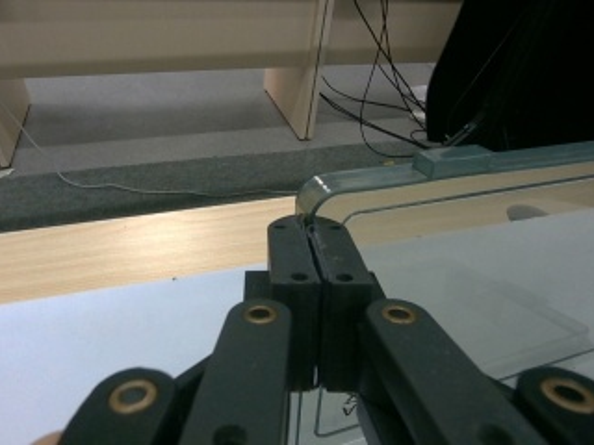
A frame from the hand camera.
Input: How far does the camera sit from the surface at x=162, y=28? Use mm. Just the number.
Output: 1329
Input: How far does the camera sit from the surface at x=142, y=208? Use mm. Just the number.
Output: 1339
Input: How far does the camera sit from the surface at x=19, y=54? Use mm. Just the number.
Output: 1220
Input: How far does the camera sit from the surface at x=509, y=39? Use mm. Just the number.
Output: 1237
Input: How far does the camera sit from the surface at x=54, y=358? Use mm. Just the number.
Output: 227
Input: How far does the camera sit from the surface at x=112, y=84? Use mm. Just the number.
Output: 2056
